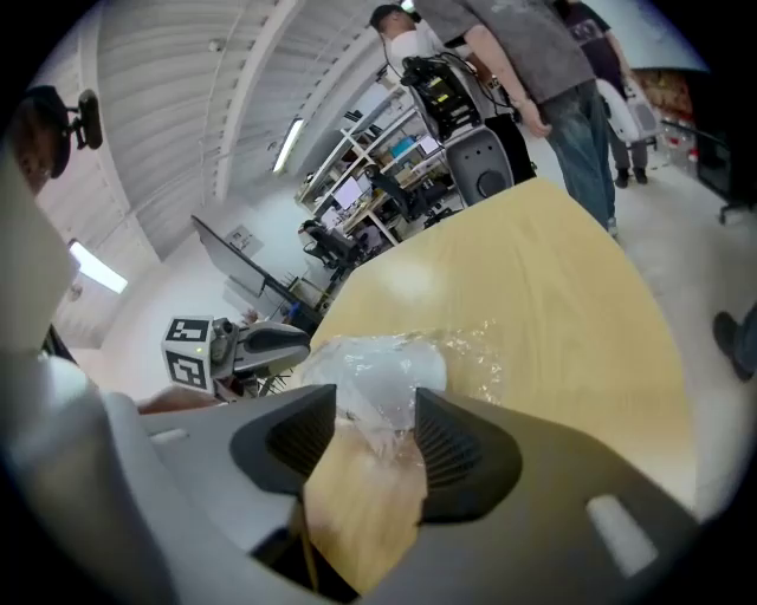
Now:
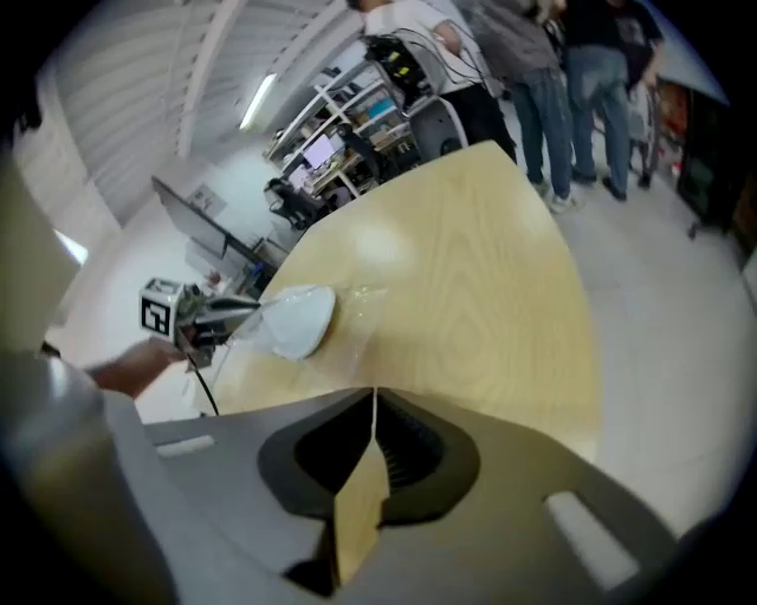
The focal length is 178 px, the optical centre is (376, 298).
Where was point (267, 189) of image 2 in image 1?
[302, 231]
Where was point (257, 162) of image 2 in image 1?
[290, 205]
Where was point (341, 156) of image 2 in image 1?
[369, 196]
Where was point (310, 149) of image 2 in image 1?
[339, 191]
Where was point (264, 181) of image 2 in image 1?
[298, 223]
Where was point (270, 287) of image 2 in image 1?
[317, 336]
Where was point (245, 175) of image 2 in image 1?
[279, 217]
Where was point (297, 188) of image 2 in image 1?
[330, 229]
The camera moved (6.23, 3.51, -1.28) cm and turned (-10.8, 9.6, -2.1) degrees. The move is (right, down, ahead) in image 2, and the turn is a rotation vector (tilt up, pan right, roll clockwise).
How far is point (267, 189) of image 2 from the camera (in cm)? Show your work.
In image 1: (302, 231)
Lens distortion: too large to triangulate
Estimated depth ~ 186.5 cm
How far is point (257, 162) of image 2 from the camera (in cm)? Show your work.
In image 1: (290, 205)
Lens distortion: too large to triangulate
Estimated depth ~ 270.9 cm
